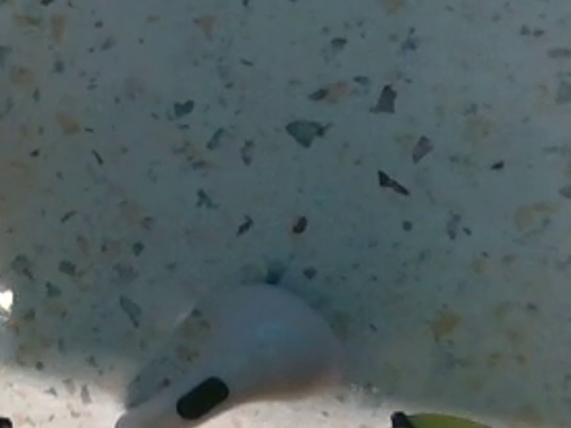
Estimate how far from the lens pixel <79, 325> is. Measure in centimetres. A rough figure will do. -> It's roughly 11 cm from the lens.
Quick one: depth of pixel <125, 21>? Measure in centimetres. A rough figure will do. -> Looks like 9 cm.
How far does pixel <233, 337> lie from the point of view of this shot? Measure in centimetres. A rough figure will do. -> Roughly 9 cm from the viewpoint.
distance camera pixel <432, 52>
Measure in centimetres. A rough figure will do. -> I'd estimate 9 cm.
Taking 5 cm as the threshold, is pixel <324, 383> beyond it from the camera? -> yes
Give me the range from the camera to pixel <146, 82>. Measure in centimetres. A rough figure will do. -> Somewhere near 10 cm.
